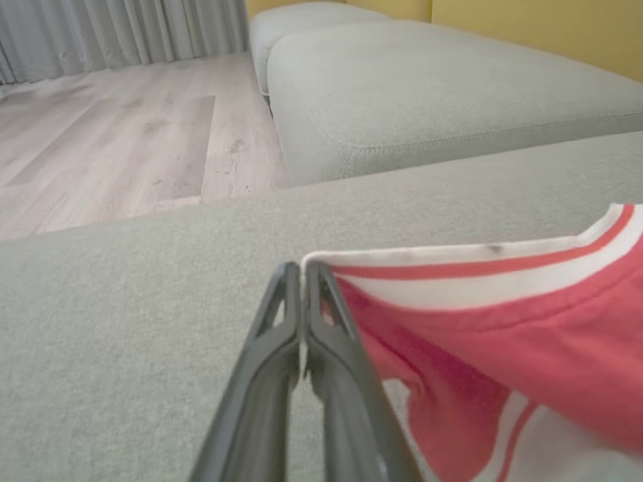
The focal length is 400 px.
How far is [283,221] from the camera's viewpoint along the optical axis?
0.300 metres

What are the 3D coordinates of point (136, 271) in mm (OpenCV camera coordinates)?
(-124, 20, 262)

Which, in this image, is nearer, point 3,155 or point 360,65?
point 360,65

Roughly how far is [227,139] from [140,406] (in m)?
1.488

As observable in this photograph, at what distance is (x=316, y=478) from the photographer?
14.6 centimetres

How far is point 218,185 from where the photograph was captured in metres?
1.214

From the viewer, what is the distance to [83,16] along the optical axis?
2868 millimetres

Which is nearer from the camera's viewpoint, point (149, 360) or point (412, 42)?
point (149, 360)

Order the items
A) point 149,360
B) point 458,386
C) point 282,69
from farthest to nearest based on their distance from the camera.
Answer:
point 282,69
point 149,360
point 458,386

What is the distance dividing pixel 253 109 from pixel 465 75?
53.58 inches

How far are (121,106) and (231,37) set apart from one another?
141.7cm

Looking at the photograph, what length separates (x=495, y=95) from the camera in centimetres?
58.5

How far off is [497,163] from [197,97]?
2.077 metres

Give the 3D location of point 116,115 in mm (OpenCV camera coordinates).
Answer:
(-1030, -633, 1953)

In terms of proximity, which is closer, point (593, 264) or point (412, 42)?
point (593, 264)

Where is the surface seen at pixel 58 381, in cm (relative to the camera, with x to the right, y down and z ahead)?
(-13.0, 7.0, 19.0)

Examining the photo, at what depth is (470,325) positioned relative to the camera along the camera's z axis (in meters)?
0.123

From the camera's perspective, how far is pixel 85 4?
111.61 inches

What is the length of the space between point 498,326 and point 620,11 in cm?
87.4

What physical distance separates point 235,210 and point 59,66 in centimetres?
359.5

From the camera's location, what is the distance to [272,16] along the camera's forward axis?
1941mm

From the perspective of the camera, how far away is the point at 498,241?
25.3cm

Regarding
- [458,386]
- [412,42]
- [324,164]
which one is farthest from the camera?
[412,42]
